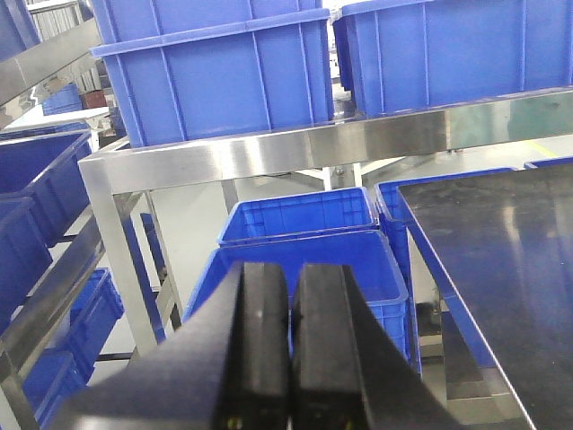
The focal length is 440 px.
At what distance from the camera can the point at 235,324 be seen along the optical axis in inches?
3.50

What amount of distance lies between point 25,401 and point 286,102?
0.708m

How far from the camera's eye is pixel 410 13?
0.609 metres

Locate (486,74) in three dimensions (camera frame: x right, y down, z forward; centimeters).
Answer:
(28.8, -20.3, 64.2)

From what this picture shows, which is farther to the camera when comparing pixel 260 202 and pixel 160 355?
pixel 260 202

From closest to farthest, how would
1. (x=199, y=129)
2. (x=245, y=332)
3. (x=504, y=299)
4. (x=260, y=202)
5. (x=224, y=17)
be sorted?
(x=245, y=332) → (x=504, y=299) → (x=224, y=17) → (x=199, y=129) → (x=260, y=202)

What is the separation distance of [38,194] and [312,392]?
3.650 feet

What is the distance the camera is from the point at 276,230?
1.438 m

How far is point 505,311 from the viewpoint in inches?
13.94

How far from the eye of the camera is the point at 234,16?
0.606 m

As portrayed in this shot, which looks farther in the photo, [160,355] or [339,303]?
[339,303]

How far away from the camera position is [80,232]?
3.394 feet

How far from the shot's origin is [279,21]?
0.592m

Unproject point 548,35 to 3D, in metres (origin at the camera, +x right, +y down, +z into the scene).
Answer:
(0.365, -0.251, 0.620)

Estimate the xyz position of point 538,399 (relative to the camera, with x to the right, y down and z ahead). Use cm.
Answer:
(15.0, 11.0, 27.4)

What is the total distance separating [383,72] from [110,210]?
45.2cm

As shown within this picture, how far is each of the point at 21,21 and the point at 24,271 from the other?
0.662 m

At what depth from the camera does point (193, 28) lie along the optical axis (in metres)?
0.614

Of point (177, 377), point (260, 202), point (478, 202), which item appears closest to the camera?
point (177, 377)

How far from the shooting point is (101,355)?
136.7cm

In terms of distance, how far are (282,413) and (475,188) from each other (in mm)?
573

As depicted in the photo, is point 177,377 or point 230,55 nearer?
point 177,377

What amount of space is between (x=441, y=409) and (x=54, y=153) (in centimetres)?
141.8
